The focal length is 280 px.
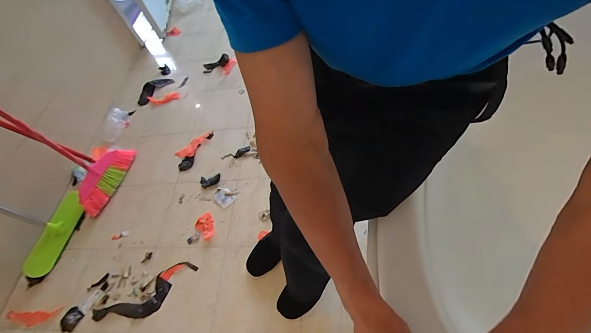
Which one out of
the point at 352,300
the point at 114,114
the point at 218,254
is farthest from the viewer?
the point at 114,114

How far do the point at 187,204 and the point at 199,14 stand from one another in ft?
4.274

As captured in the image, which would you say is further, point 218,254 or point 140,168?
point 140,168

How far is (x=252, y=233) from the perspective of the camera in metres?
1.096

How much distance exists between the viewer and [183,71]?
64.69 inches

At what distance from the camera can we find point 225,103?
4.918ft

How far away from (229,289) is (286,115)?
893 millimetres

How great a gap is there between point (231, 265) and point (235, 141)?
569 mm

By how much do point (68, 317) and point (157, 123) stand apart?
0.906 meters

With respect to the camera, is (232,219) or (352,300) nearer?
(352,300)

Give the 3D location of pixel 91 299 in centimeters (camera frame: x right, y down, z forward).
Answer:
(-73.1, 47.6, 102.2)

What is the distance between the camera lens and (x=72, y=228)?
3.940ft

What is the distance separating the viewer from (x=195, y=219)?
3.853 ft

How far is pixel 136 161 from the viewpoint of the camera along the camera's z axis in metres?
1.381

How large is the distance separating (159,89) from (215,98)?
0.345 m

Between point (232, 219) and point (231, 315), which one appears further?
point (232, 219)

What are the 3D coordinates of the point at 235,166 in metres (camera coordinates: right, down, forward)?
(-0.270, -0.001, 1.285)

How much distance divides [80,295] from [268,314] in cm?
73.4

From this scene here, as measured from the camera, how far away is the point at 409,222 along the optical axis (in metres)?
0.453

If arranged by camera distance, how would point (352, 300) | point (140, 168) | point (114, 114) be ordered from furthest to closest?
point (114, 114) > point (140, 168) > point (352, 300)

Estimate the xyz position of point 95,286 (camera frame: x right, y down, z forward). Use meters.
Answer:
(-0.738, 0.442, 1.050)

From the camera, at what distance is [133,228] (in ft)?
3.888

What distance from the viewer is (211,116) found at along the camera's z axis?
1.482 meters
